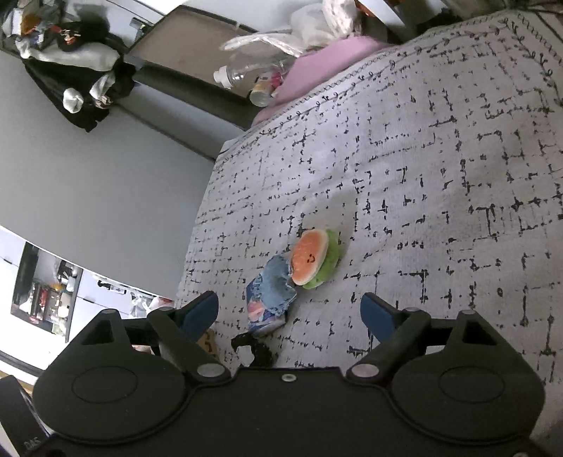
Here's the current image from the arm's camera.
From this vantage point, how far off is the tissue pack located at column 262, row 312 (cm)? Number only.
28.0

Which is further into the scene, point column 340, row 215 or point column 449, row 187?
point column 340, row 215

i need the depth for point column 155, row 319
In cm, please. Number only.
8.0

If you stretched a string from point column 449, row 187 straight to the tissue pack located at column 262, row 312, how long would it be (cm)? Number only.
22.6

Is point column 234, row 11 less than 200 cm away from where the picture was taken? True or false?
true

Of the two, point column 278, row 128 and point column 301, row 193, which one is farther back?
point column 278, row 128

Can you tell how far point column 139, row 238 is from the camera (cm)? Number only.
126.6

